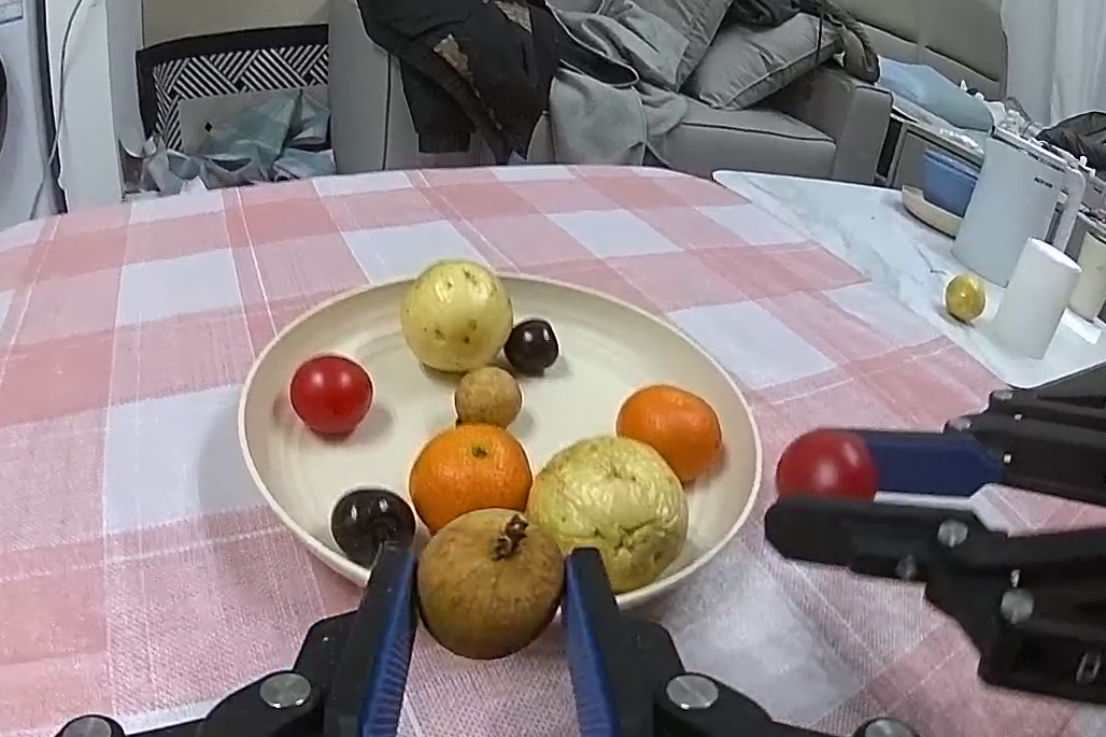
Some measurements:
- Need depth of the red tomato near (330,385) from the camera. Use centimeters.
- 24.1cm.
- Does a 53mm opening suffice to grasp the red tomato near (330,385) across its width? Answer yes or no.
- Yes.
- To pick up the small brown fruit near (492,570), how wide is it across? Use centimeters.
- 2.5cm.
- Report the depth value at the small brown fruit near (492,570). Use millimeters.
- 107mm.
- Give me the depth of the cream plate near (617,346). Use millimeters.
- 311mm.
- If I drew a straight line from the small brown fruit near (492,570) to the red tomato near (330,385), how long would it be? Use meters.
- 0.150m.
